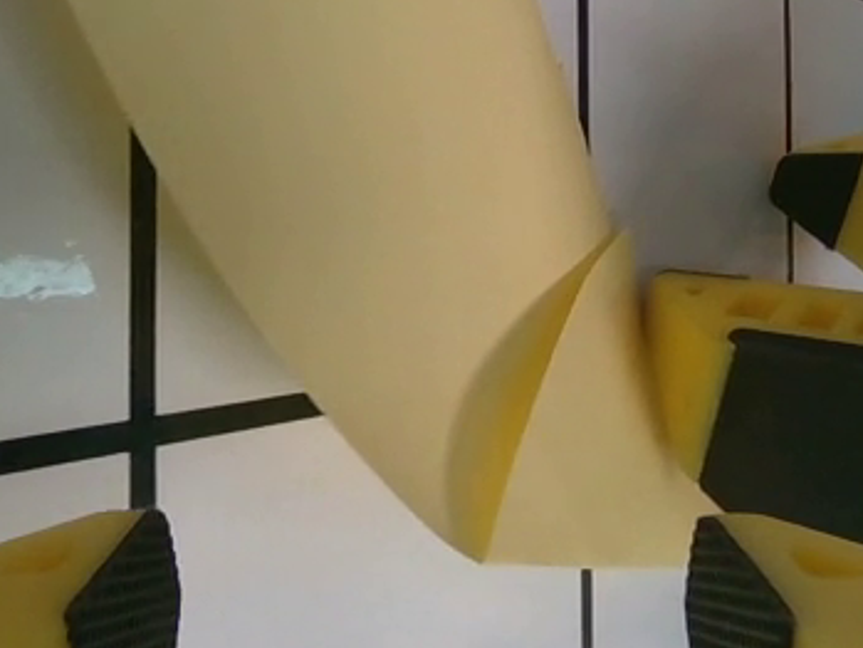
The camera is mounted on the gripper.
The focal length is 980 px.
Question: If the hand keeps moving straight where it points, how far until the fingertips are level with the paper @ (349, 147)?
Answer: 0.067 m.

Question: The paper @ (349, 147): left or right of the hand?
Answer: Left!

